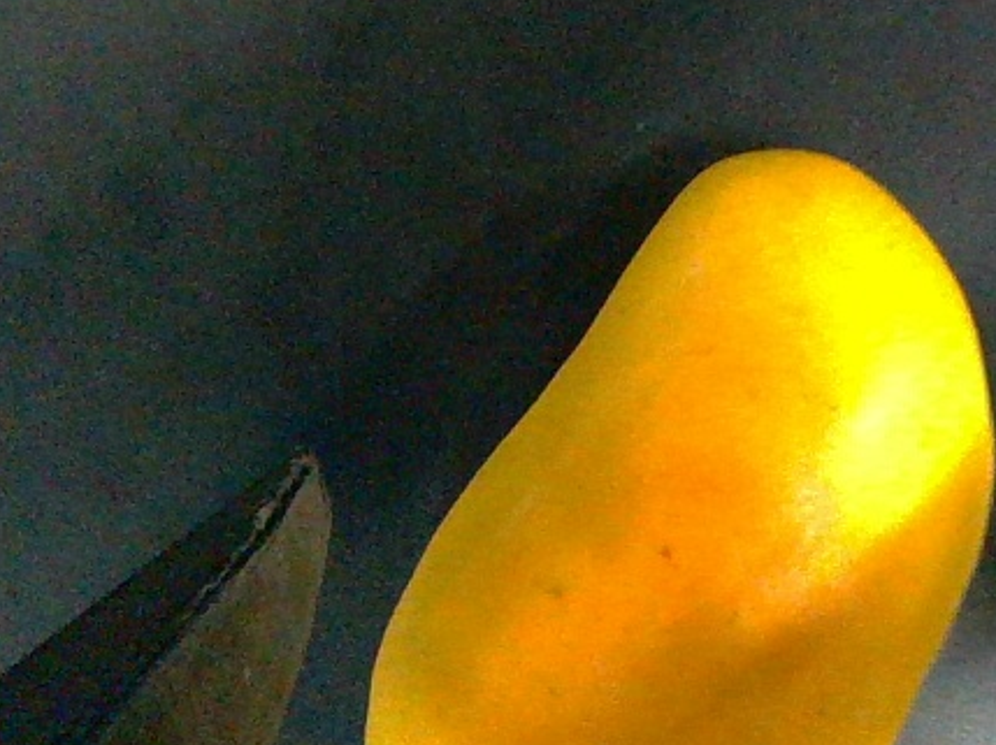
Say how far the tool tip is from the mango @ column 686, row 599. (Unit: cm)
1.3 cm

